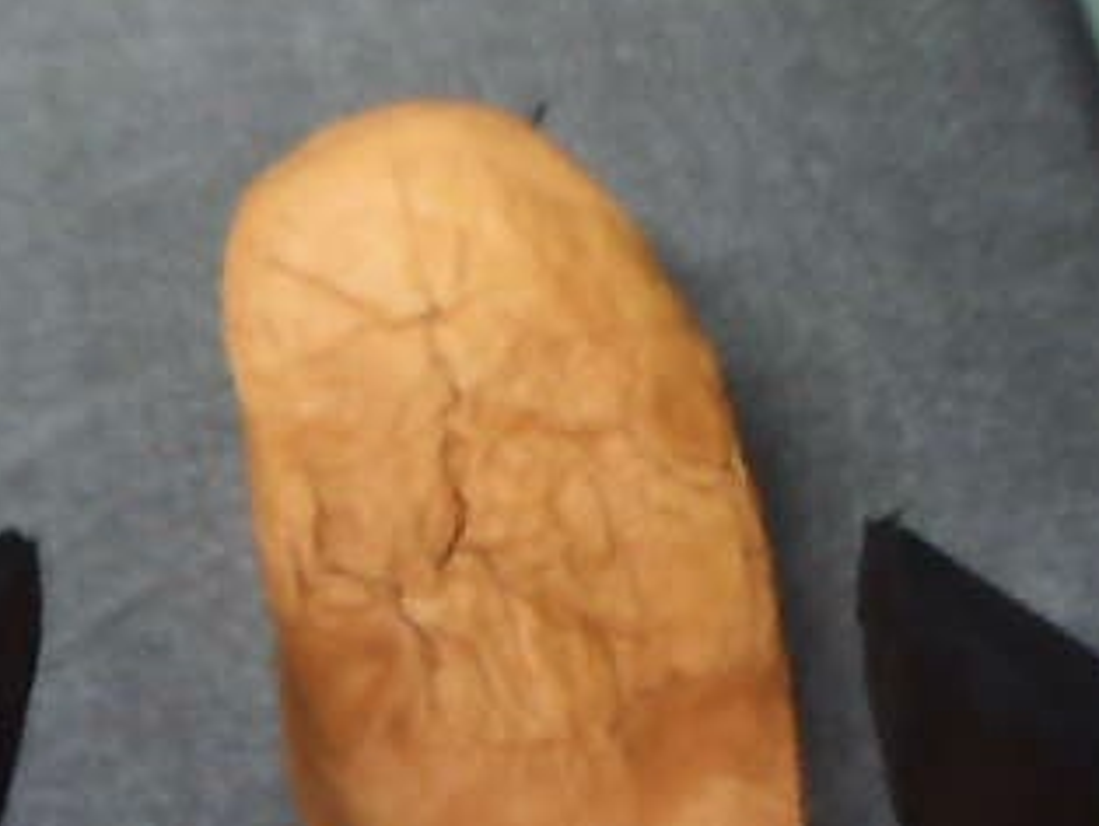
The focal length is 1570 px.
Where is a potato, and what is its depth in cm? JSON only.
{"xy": [498, 554], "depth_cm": 14.4}
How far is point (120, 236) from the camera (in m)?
0.200
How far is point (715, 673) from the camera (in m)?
0.143
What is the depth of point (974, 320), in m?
0.203
